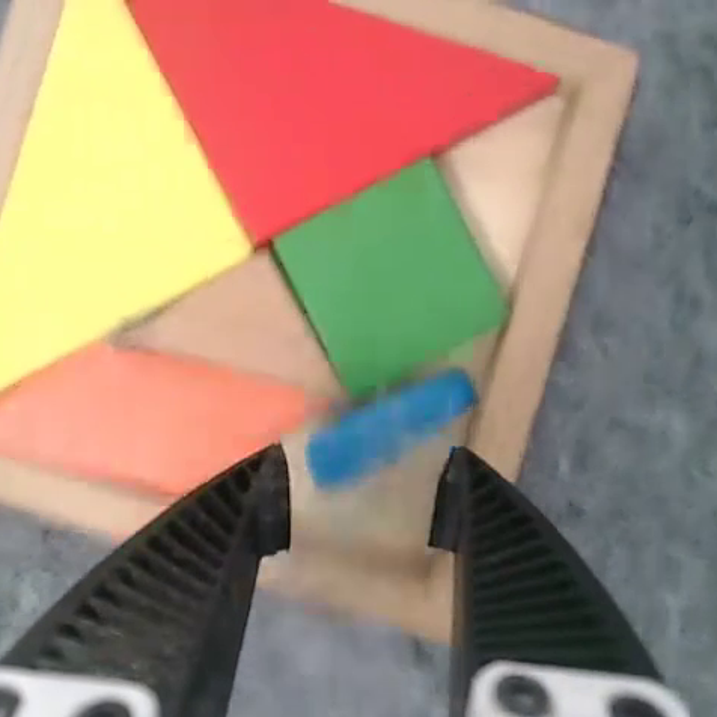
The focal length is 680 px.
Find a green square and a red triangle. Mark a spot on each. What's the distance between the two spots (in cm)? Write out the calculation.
Green square: at (389, 271), depth ≈ 14.7 cm
Red triangle: at (314, 98), depth ≈ 14.6 cm
Offset across the image ≈ 4.0 cm
Depth offset = 14.7 − 14.6 = 0.1 cm
Total distance = √(offset across the image² + depth offset²) = √(4.0² + 0.1²) = 4.0 cm
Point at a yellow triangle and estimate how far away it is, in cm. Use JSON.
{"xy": [95, 226], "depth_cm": 14.8}
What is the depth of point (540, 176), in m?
0.15
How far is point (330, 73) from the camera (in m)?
0.14
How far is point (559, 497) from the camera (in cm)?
14.9
